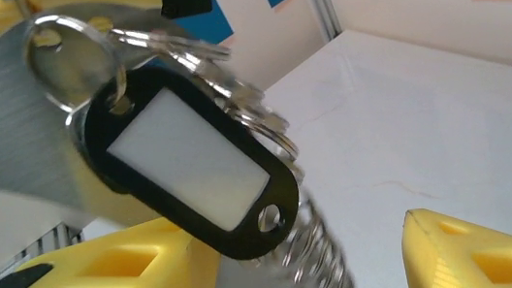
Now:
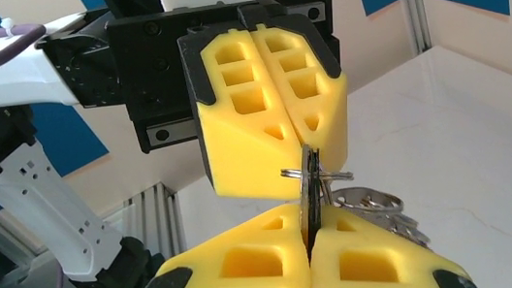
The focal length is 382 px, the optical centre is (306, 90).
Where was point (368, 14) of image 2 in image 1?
[272, 5]
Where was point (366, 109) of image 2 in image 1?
[283, 102]
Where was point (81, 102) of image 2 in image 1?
moved
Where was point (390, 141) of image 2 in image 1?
[311, 128]
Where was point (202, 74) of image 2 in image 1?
moved
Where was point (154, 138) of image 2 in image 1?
moved
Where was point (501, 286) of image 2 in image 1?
hidden
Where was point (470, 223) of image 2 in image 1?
[400, 193]
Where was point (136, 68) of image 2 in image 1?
moved
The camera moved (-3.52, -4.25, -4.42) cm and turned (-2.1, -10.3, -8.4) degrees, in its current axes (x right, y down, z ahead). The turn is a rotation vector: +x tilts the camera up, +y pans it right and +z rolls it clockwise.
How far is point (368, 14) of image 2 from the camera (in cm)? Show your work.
In image 1: (272, 5)
Lens distortion: small
Without the rotation = (272, 5) rotated by (2.1, 10.3, 8.4) degrees = (355, -9)
Disparity in y = -9 - 14 = -23 px
Pixels from centre = -9 - 90 = -99 px
Depth = (focal length · move down - pixels from centre · move ahead) / disparity = (382 · (-4.25) - (-99) · (-4.42)) / (-23) = (-1623.5 - 437.58) / (-23) = -2061.08 / (-23) = 89.6 cm
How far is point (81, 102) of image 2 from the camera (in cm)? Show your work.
In image 1: it moved, so can't triangulate
Estimated depth ≈ 27.2 cm
